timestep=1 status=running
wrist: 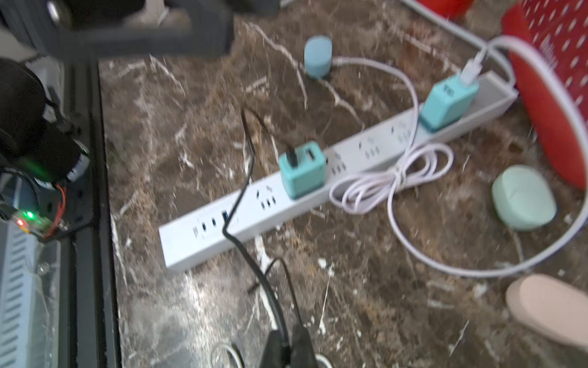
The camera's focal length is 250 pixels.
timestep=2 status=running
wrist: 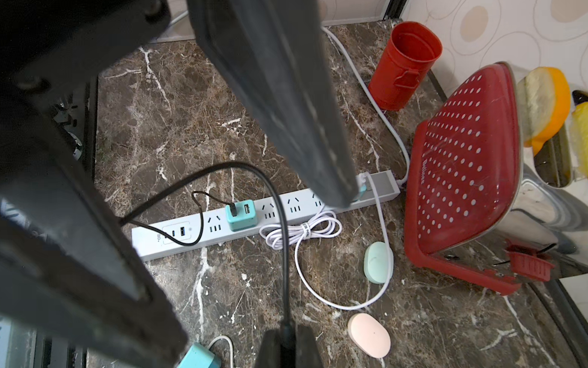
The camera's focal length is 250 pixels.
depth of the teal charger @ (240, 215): 33.9 centimetres
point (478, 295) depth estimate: 40.6 centimetres
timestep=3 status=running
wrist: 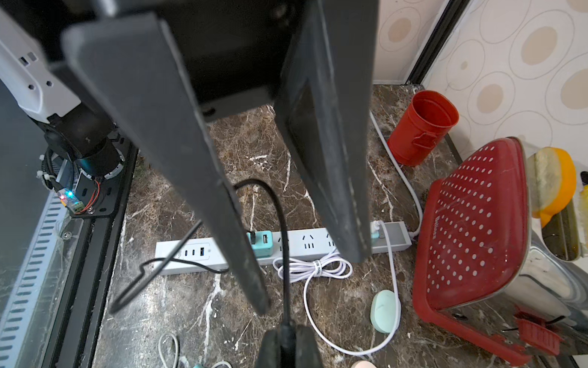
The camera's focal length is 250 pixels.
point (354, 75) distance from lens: 7.4 centimetres
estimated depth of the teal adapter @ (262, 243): 36.2 centimetres
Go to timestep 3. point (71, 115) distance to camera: 34.8 centimetres
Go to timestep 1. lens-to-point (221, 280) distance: 26.3 centimetres
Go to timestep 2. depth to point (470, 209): 30.0 centimetres
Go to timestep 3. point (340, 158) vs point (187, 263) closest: point (340, 158)
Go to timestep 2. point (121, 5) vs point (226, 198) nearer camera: point (121, 5)
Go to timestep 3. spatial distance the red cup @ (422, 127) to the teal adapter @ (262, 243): 37.1 centimetres
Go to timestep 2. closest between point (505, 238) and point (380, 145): point (505, 238)
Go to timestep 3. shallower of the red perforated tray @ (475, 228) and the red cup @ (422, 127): the red perforated tray
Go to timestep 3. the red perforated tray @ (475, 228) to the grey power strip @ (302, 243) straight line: 24.5 centimetres
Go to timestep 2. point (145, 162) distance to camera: 44.1 centimetres
